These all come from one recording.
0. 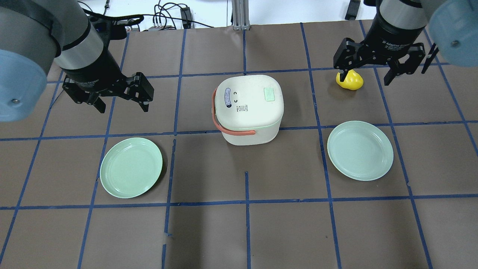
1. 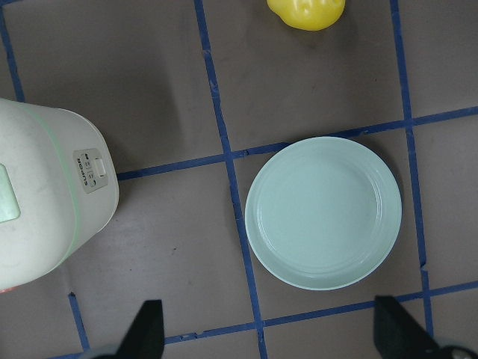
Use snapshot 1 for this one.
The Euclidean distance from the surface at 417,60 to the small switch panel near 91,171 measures 16 inches.
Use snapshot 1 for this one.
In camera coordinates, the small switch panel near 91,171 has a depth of 14 inches.
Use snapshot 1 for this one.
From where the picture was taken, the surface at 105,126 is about 18 inches away.
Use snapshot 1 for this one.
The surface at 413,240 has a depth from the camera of 19 inches.
